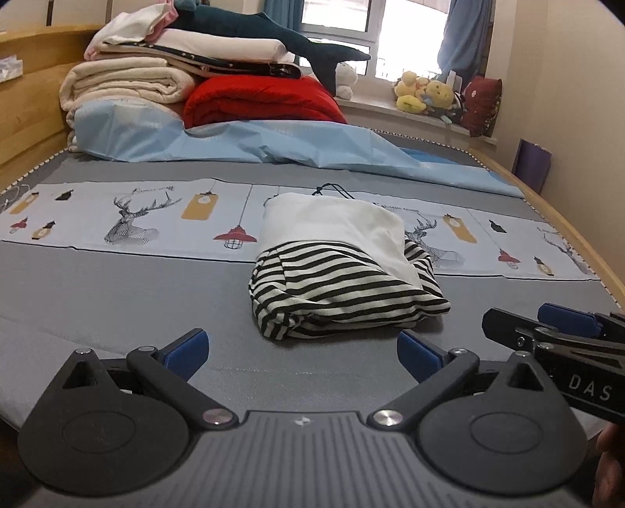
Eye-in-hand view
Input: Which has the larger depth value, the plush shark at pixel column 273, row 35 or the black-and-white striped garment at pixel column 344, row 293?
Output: The plush shark
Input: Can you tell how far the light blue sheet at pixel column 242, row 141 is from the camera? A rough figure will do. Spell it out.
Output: Eighty-seven centimetres
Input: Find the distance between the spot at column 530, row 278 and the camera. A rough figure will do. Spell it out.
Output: Fifty-two centimetres
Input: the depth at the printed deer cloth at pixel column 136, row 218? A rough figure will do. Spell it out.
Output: Fifty-five centimetres
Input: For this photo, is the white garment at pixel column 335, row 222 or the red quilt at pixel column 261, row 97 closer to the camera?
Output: The white garment
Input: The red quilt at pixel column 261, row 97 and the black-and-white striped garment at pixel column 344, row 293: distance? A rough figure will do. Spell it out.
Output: Seventy-seven centimetres
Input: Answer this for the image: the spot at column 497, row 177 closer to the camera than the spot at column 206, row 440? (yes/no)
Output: No
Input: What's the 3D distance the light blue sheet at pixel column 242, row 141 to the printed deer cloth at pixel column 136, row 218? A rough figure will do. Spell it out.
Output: Forty-six centimetres
